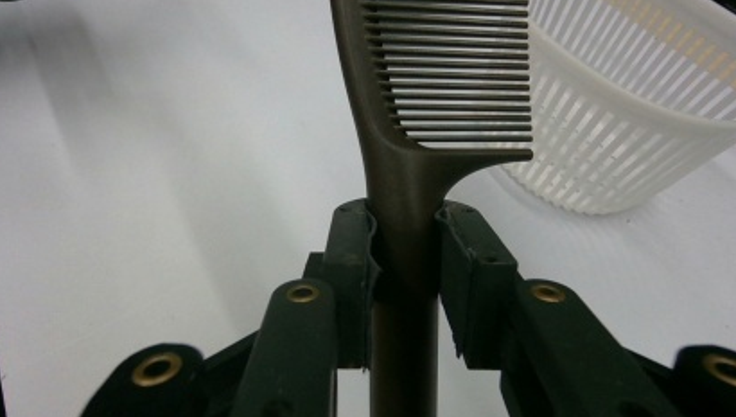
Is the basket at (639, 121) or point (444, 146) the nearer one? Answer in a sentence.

Of the basket at (639, 121) and point (444, 146), the one in front from the camera's view is point (444, 146).

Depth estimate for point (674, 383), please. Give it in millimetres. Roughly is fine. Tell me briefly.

Looking through the camera, point (674, 383) is about 55 millimetres away.

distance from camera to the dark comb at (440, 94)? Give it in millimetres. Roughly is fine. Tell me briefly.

The dark comb at (440, 94) sits 82 millimetres from the camera.

